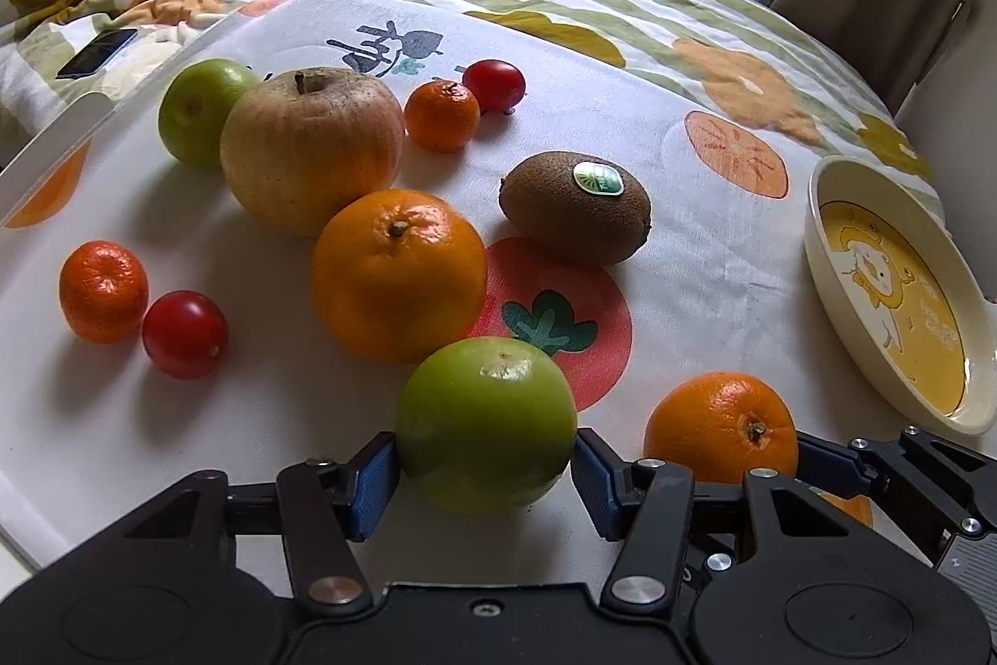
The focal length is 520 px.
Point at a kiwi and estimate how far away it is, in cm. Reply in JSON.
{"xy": [566, 200], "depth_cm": 19.6}
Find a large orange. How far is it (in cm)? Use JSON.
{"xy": [397, 266], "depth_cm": 15.1}
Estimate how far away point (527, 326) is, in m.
0.201
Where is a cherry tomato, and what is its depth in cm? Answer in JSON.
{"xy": [183, 324], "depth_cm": 15.1}
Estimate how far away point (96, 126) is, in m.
0.191
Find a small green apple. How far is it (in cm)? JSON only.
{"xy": [486, 415], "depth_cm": 12.5}
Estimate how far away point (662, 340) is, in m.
0.209
